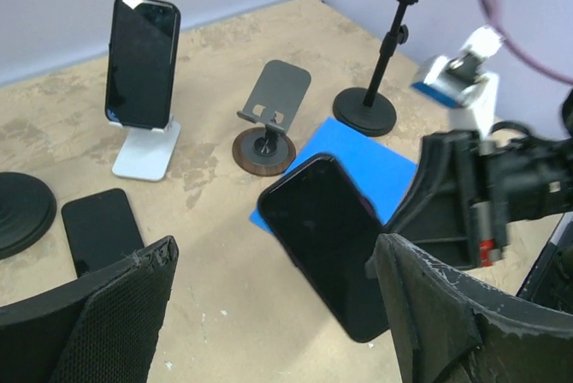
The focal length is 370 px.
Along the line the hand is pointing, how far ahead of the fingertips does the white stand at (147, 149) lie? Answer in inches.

about 11.3 inches

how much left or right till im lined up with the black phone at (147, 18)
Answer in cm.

left: 17.3 centimetres

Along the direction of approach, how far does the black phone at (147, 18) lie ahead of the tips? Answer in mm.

about 345 millimetres

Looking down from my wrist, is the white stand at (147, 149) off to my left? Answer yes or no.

yes

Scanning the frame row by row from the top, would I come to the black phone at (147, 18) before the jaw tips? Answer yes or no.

yes

